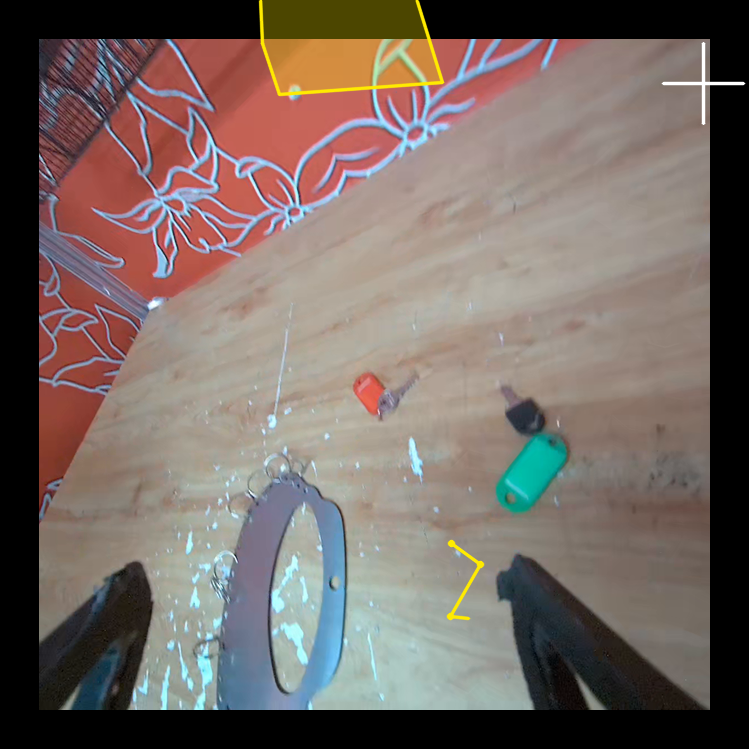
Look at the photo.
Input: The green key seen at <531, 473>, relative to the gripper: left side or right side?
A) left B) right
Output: B)
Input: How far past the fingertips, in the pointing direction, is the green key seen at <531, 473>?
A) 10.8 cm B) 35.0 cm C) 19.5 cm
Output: A)
